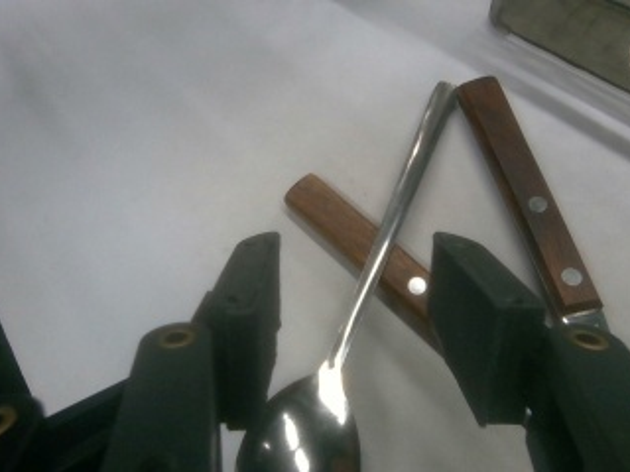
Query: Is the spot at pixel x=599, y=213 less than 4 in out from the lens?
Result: no
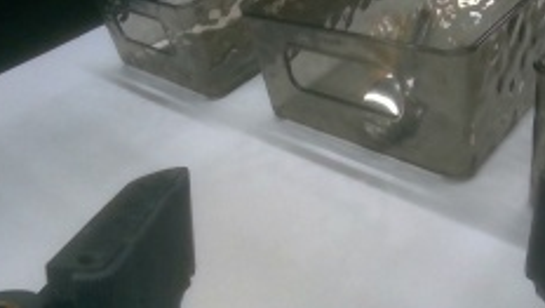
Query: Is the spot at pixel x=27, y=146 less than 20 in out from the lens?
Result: yes
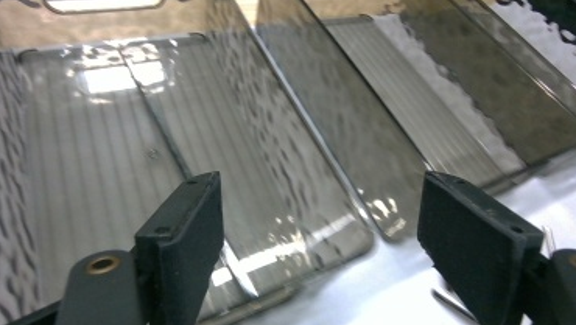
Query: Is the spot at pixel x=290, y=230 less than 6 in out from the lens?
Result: no
